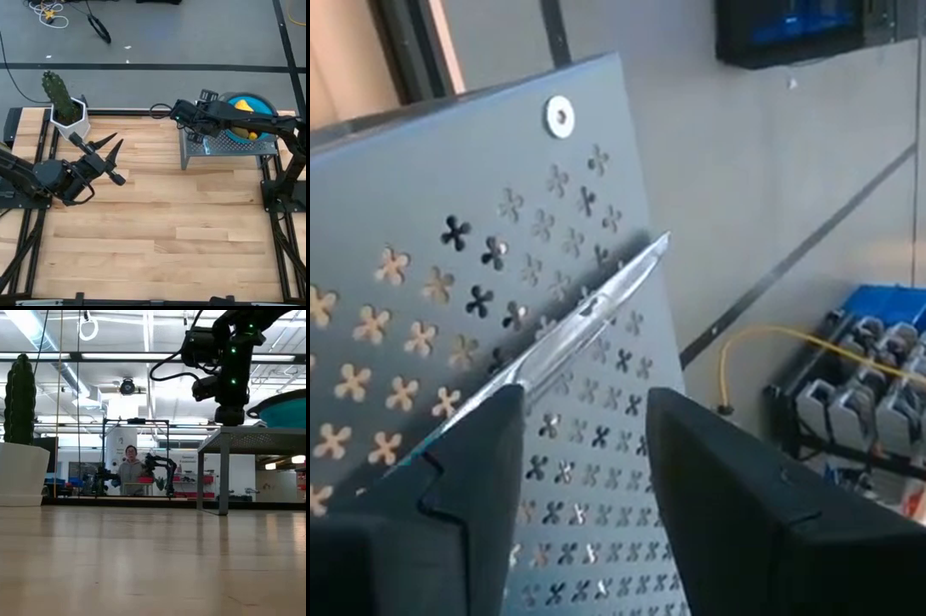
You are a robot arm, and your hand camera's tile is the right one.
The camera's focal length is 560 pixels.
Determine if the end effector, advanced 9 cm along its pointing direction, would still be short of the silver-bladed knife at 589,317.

No.

